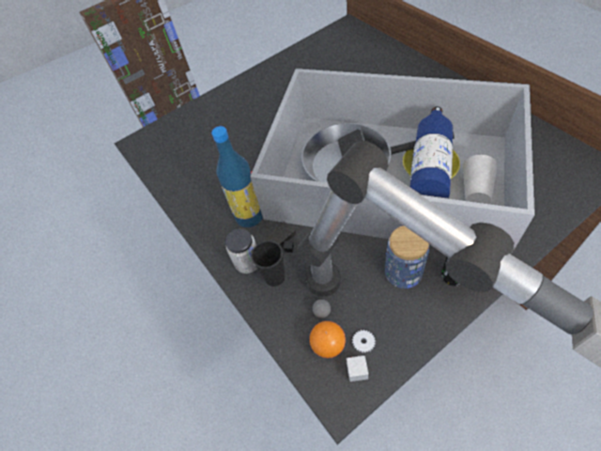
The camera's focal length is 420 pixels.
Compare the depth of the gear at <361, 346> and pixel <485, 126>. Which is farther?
The more distant is pixel <485, 126>.
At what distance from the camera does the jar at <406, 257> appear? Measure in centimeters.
Around 85.1cm.
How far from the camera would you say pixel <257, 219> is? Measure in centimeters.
Approximately 109.3cm.
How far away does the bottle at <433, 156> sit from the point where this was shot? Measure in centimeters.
Somewhere near 95.3cm.
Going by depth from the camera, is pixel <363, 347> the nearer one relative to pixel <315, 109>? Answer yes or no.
Yes
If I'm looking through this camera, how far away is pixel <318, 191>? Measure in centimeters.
Approximately 95.1cm.
